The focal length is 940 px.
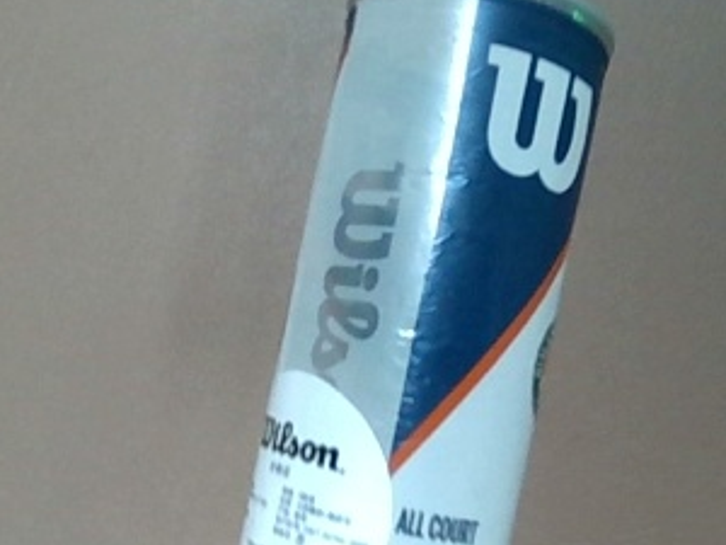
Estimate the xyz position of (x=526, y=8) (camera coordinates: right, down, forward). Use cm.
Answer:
(4.0, -6.4, 24.3)

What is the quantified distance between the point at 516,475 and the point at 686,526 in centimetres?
8.6

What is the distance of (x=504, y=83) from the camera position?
242 mm

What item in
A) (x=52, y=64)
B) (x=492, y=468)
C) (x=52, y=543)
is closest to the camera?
(x=492, y=468)

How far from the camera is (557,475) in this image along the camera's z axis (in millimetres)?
301

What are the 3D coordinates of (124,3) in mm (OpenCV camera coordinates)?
(-79, -88, 320)

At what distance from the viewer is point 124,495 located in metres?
0.296

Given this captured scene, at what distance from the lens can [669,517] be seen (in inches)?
11.82

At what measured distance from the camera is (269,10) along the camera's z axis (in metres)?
0.321

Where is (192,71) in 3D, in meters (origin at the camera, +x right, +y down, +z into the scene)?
(-0.056, -0.065, 0.317)

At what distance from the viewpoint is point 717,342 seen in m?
0.309

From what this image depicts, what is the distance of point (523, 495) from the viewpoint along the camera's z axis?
0.984 ft

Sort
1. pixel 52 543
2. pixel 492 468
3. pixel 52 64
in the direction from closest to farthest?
pixel 492 468
pixel 52 543
pixel 52 64

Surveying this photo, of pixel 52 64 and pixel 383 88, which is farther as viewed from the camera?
pixel 52 64

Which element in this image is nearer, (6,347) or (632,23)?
(6,347)

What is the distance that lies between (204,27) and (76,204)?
0.072 metres

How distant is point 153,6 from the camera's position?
1.051ft

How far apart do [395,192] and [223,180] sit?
0.090 m

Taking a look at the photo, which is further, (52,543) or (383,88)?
(52,543)

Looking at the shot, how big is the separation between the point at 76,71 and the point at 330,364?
0.482 feet

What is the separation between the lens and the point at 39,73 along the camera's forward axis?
31.6 centimetres

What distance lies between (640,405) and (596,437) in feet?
0.057

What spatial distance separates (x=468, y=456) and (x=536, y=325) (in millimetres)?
40
